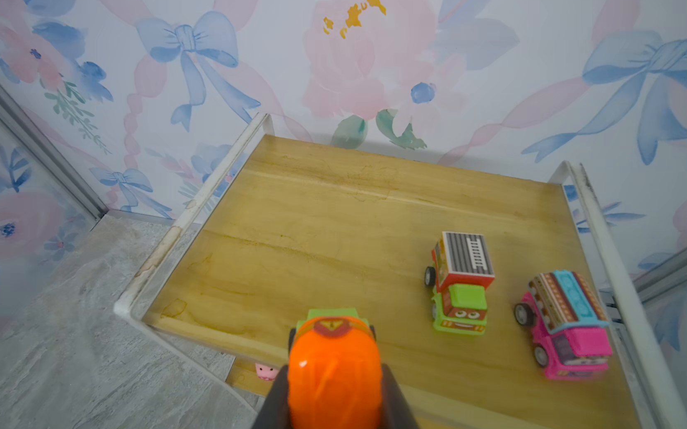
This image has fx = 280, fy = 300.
(1) Depth of point (71, 259) minus depth of the orange drum at pixel (335, 387)?
A. 36.2 cm
B. 50.9 cm
C. 25.7 cm
Solution: B. 50.9 cm
(2) Is point (469, 18) more in the foreground than the pink truck at pixel (564, 326)?
A. Yes
B. No
Solution: B. No
(3) What distance is point (150, 413) from the camera at?
A. 21.4 cm
B. 80.6 cm
C. 41.6 cm
Solution: C. 41.6 cm
(4) Which is farther out, point (90, 115) or point (652, 385)?
A. point (90, 115)
B. point (652, 385)
Solution: A. point (90, 115)
(5) Please report the distance between the lens and point (270, 361).
A. 63.0 cm
B. 32.0 cm
C. 16.2 cm
D. 123.9 cm
Solution: C. 16.2 cm
(6) Say how far the orange drum at pixel (335, 387) is from the pink truck at pixel (564, 326).
A. 65.2 cm
B. 14.4 cm
C. 30.7 cm
Solution: B. 14.4 cm
